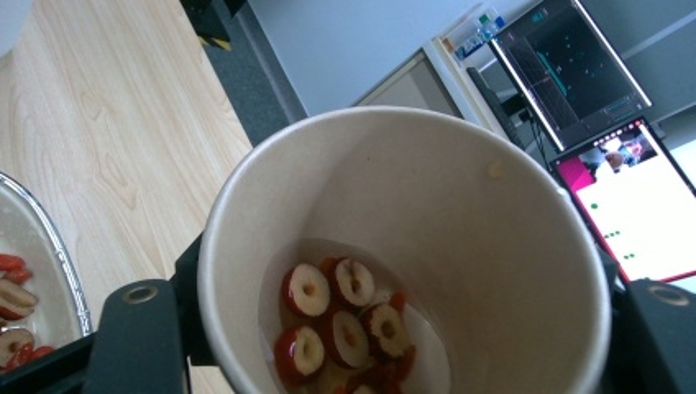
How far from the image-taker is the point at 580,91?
1489 mm

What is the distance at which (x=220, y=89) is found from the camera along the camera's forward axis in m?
0.507

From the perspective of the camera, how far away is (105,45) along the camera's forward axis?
15.71 inches

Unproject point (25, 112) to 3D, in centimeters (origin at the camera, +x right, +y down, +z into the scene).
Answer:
(-27.7, -7.3, 30.5)

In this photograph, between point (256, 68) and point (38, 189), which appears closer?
point (38, 189)

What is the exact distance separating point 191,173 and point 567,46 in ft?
5.482

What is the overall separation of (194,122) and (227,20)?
1543mm

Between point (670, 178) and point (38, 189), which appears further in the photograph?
point (670, 178)

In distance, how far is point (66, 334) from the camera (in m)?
0.160

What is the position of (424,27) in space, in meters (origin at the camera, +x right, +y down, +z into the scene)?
(0.294, -0.646, 1.352)

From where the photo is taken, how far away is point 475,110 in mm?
1295

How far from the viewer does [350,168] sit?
0.323 ft

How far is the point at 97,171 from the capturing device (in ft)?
1.068

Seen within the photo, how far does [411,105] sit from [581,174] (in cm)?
77.6

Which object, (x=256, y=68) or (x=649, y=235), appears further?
(x=256, y=68)

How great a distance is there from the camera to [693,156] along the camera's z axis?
1889 mm

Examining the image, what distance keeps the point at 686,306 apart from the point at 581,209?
171.3 centimetres

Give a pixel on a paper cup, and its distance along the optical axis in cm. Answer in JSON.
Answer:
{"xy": [460, 197], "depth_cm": 9.6}
